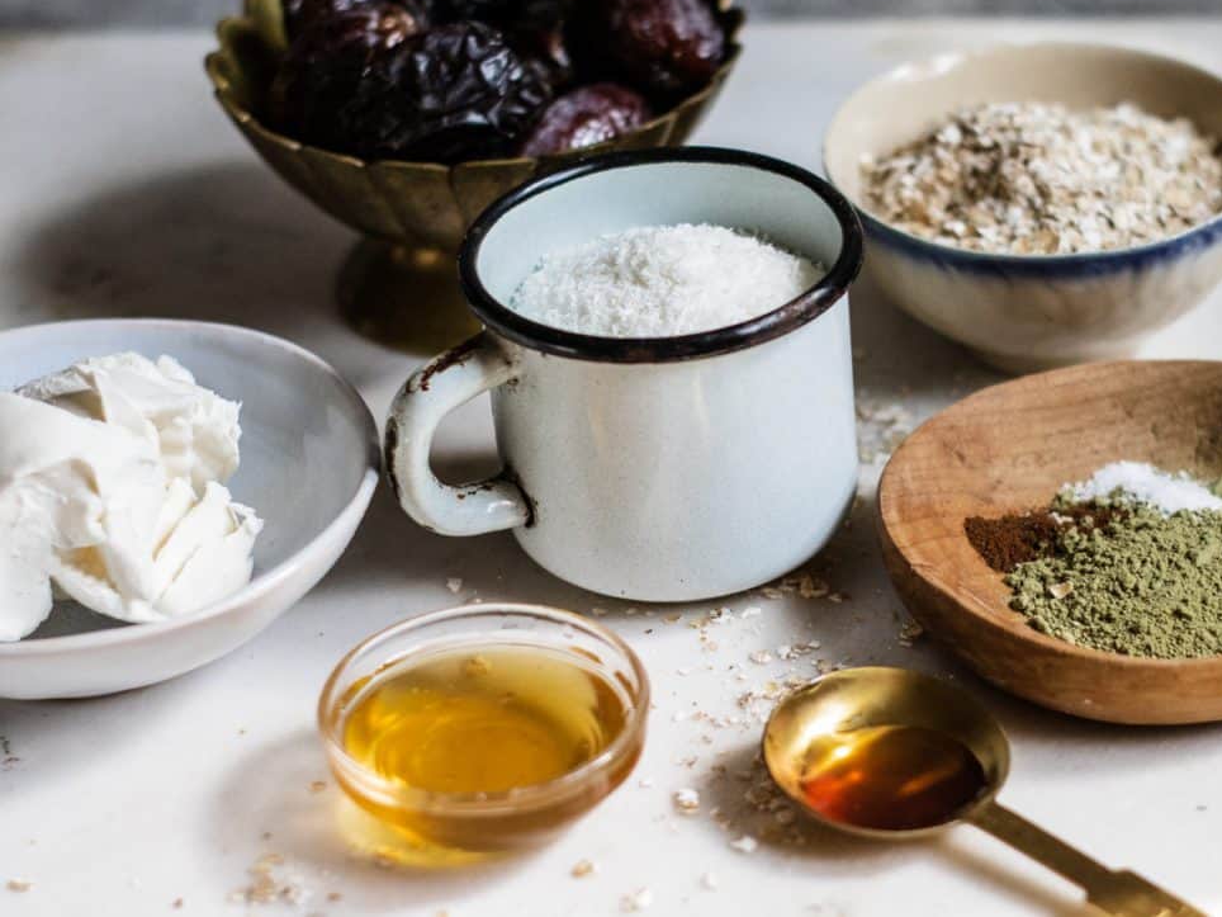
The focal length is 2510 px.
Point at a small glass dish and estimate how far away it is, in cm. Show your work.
Pixel: (486, 804)
Opposite edges: (327, 750), (647, 702)
Size in the image = √((647 − 327)² + (750 − 702)²) = 324 px
True size ≈ 6.1 cm
Depth = focal length × true size / size in the image = 2510 × 6.1 / 324 = 47.3 cm
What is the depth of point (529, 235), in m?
0.56
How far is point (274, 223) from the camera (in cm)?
71.2
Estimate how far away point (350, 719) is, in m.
0.49
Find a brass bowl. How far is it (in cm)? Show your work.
Pixel: (406, 190)
Opposite edges: (274, 168), (685, 141)
Size in the image = √((685 − 274)² + (168 − 141)²) = 412 px
True size ≈ 10.3 cm
Depth = focal length × true size / size in the image = 2510 × 10.3 / 412 = 62.8 cm
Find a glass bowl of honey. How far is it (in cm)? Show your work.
Pixel: (486, 722)
Opposite edges: (325, 743), (647, 704)
Size in the image = √((647 − 325)² + (743 − 704)²) = 324 px
True size ≈ 6.4 cm
Depth = focal length × true size / size in the image = 2510 × 6.4 / 324 = 49.6 cm
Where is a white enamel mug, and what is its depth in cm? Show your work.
Pixel: (649, 407)
Opposite edges: (435, 530), (851, 211)
Size in the image = √((851 − 435)² + (530 − 211)²) = 524 px
True size ≈ 10.9 cm
Depth = focal length × true size / size in the image = 2510 × 10.9 / 524 = 52.2 cm
